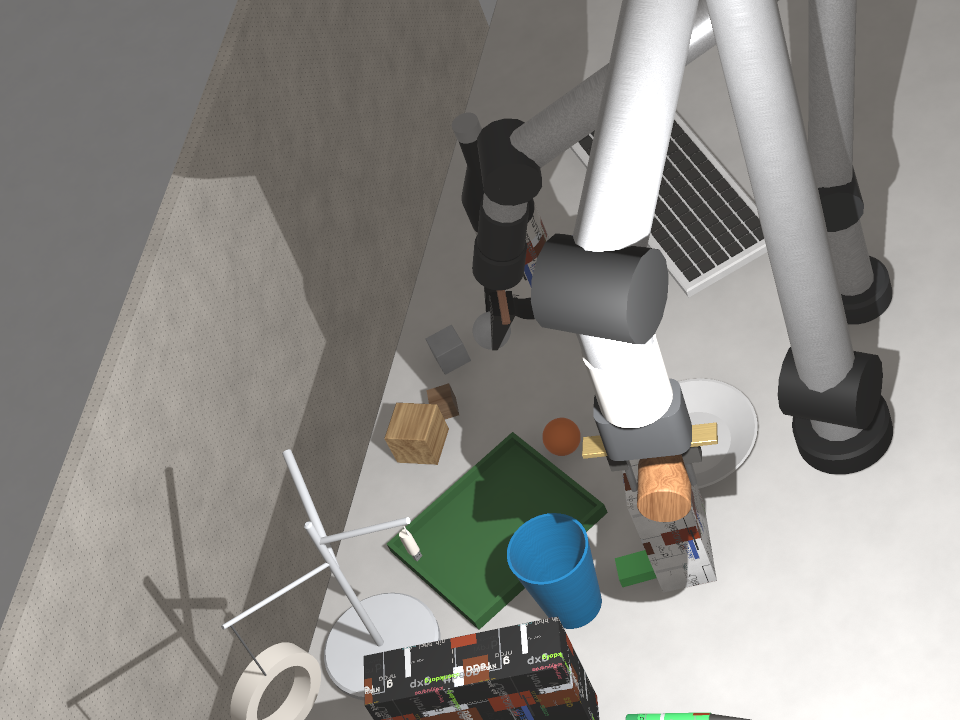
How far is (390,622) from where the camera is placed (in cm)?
254.2

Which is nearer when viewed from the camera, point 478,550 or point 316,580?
point 478,550

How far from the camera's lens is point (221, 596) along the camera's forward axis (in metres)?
2.98

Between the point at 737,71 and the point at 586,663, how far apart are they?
0.68 m

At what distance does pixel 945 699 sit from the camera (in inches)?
91.13

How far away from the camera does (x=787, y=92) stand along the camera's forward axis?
2138mm

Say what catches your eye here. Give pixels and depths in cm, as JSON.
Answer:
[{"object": "cylinder", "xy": [663, 488], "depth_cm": 208.4}, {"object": "block", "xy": [634, 568], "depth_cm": 249.4}]

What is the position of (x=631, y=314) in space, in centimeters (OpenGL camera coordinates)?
(12.1, 3.6, -187.8)

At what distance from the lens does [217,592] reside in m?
2.97

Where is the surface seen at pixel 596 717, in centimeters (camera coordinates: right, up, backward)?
(11.9, -36.4, -239.6)

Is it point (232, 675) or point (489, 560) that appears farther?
point (232, 675)

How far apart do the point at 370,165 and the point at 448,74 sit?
355 mm

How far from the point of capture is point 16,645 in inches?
99.58

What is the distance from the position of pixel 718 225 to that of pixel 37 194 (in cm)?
183.4

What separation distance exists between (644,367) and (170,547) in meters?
1.06

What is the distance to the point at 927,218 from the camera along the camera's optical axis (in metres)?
2.69

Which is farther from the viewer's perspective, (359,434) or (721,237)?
(359,434)

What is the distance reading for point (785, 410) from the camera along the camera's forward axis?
2470 millimetres
